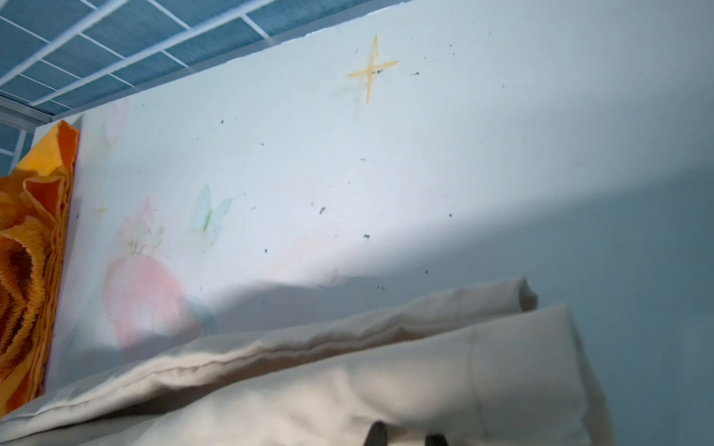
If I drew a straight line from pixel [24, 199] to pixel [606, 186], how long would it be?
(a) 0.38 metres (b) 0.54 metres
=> (b) 0.54 metres
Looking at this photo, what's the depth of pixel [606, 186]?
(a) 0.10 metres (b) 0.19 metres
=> (a) 0.10 metres
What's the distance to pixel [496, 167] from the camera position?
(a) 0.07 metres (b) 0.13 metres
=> (b) 0.13 metres
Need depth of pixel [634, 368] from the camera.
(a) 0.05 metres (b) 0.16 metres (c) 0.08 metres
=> (c) 0.08 metres
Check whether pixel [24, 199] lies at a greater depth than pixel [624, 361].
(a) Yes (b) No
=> (a) Yes
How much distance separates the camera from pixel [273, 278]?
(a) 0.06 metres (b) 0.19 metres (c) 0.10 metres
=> (b) 0.19 metres
